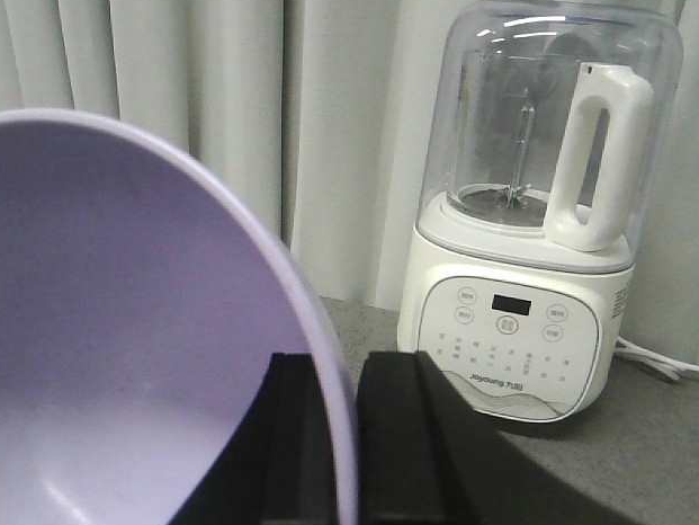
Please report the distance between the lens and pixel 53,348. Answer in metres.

0.162 m

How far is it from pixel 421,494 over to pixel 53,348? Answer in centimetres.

12.7 cm

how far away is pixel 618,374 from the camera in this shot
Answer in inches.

24.4 in

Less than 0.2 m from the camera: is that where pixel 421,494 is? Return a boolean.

True

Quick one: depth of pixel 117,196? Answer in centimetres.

13.1 cm

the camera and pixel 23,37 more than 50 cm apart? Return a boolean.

True

